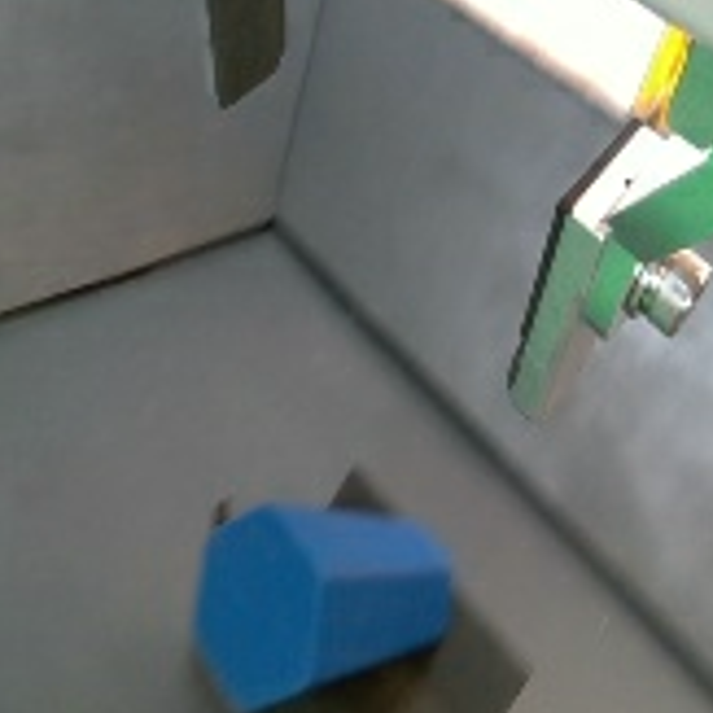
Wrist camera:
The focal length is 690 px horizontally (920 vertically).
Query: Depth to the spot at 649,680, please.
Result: 39.4 centimeters
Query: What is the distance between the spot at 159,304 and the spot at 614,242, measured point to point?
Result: 41.3 centimeters
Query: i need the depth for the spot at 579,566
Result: 43.3 centimeters
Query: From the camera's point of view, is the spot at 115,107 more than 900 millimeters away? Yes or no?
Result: No
